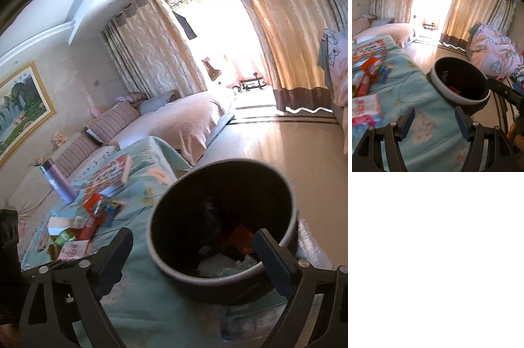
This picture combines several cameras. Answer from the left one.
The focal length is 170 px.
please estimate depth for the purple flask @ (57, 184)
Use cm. 51.8 cm
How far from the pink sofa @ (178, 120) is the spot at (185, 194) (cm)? 99.5 cm
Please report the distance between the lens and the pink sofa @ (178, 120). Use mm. 1180 mm
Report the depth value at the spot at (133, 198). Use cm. 35.0 cm
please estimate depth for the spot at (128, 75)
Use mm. 2334 mm
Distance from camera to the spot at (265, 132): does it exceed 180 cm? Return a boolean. False
